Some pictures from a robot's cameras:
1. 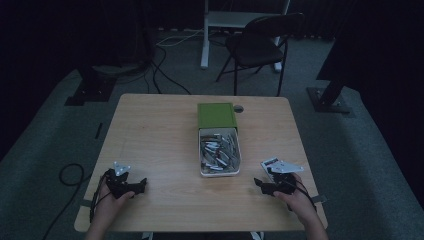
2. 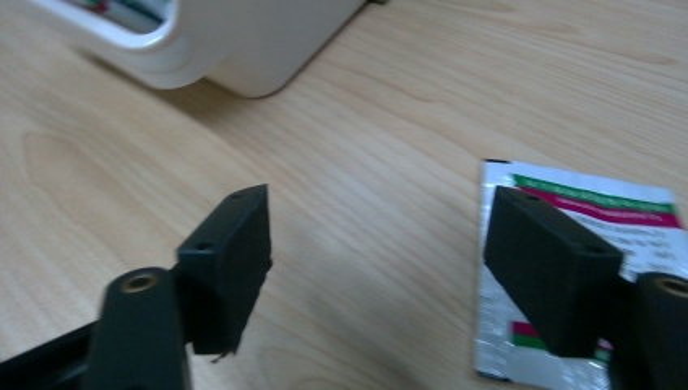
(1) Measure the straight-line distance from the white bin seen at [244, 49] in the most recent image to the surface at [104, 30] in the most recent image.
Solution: Approx. 4.7 centimetres
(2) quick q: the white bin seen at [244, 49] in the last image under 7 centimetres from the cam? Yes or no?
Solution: No
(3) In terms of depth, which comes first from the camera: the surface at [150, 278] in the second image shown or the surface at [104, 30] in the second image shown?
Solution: The surface at [150, 278] in the second image shown
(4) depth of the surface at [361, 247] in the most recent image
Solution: Approx. 13.2 centimetres
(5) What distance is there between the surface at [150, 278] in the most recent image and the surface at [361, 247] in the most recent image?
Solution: Approx. 8.0 centimetres
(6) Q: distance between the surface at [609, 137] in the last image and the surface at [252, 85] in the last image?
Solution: Approx. 16.2 centimetres
